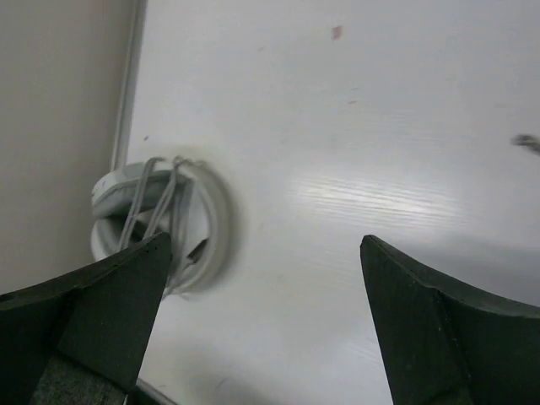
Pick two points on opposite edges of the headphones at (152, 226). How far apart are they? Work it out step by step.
Physical size ≈ 18.1 cm
Endpoints: (94, 226), (231, 226)
Size in the image = 231 - 94 = 137 px
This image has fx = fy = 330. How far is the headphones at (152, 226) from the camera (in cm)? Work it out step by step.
Distance = focal length × physical size / size in the image = 330 × 18.1 / 137 = 43.6 cm
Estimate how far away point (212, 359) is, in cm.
43.3
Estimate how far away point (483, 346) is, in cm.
6.1
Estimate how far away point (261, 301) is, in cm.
39.6
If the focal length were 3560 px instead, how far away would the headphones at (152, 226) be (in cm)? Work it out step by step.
Distance = focal length × physical size / size in the image = 3560 × 18.1 / 137 = 470.3 cm
